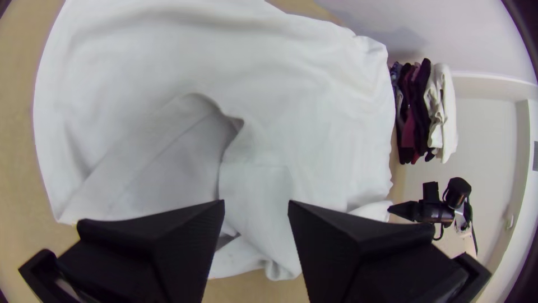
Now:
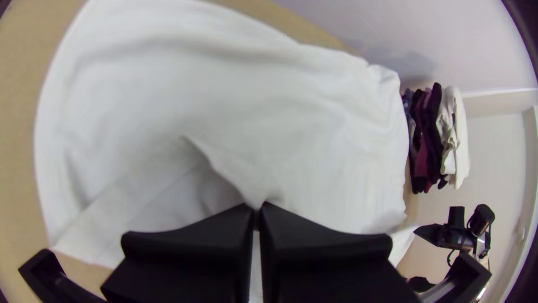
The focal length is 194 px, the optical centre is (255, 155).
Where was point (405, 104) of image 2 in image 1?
[393, 76]
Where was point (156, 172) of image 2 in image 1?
[151, 132]
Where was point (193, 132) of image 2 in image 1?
[185, 94]
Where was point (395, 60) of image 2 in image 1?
[385, 34]
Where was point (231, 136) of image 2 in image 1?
[219, 97]
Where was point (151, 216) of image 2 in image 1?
[147, 175]
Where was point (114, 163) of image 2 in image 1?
[112, 127]
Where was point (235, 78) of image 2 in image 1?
[223, 45]
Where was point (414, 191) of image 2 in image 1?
[402, 162]
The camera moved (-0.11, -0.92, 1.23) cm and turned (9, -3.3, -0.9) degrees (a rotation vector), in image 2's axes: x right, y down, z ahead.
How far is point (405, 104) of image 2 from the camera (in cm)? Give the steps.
Same point in image 1: (393, 76)
Lens distortion: too large to triangulate
Depth ≈ 43.6 cm
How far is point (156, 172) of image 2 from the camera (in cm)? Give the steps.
Same point in image 1: (151, 132)
Lens distortion: too large to triangulate
Depth ≈ 12.4 cm
